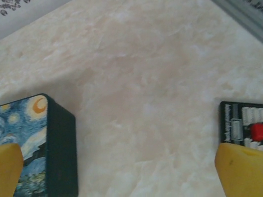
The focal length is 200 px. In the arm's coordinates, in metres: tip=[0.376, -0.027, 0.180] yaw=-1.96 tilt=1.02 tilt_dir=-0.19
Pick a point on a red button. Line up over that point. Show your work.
Red button: at (258, 131)
Spot straight below the gripper: (162, 177)
Gap right in the picture ≈ 0.109 m
Gap up in the picture ≈ 0.039 m
Picture right, in the arm's axes = (cos(yaw), sin(yaw)) = (cos(-1.96), sin(-1.96)) = (-0.379, -0.925)
Picture up, in the arm's axes = (-sin(yaw), cos(yaw)) = (0.925, -0.379)
Move = gap right × picture right + gap up × picture up = 0.109 × (-0.379, -0.925) + 0.039 × (0.925, -0.379) = (-0.005, -0.116) m
Goal = tip + move = (0.376, -0.027) + (-0.005, -0.116) = (0.371, -0.143) m
Distance to move = √((-0.005)² + (-0.116)²) = 0.116 m
Lined up before moving (within 0.02 m)? 0.116 ≥ 0.02, so no
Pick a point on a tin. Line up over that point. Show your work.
Tin: at (13, 127)
Spot straight below the gripper: (162, 177)
Gap right in the picture ≈ -0.162 m
Gap up in the picture ≈ 0.053 m
Picture right, in the arm's axes = (cos(yaw), sin(yaw)) = (cos(-1.96), sin(-1.96)) = (-0.379, -0.925)
Picture up, in the arm's axes = (-sin(yaw), cos(yaw)) = (0.925, -0.379)
Move = gap right × picture right + gap up × picture up = -0.162 × (-0.379, -0.925) + 0.053 × (0.925, -0.379) = (0.110, 0.130) m
Goal = tip + move = (0.376, -0.027) + (0.110, 0.130) = (0.486, 0.103) m
Distance to move = √(0.110² + 0.130²) = 0.170 m
Lined up before moving (within 0.02 m)? 0.170 ≥ 0.02, so no
